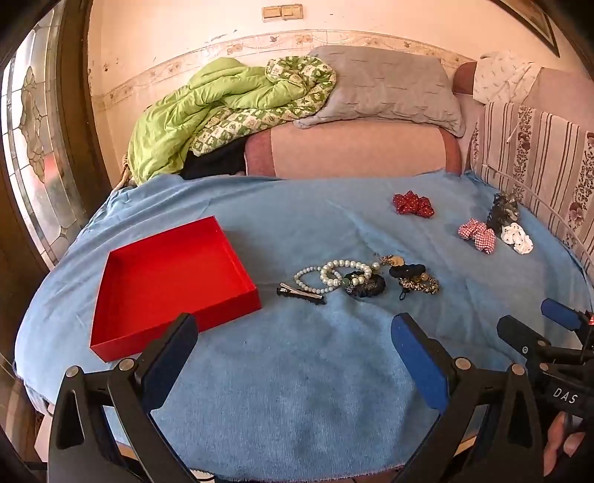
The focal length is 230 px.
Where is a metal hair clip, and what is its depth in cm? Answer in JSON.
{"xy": [283, 291], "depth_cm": 29.6}
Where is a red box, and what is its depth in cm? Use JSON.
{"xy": [188, 269], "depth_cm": 34.6}
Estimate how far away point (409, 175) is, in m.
0.701
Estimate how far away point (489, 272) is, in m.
0.280
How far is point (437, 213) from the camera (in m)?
0.452
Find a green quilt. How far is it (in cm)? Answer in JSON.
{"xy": [227, 101], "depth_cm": 65.4}
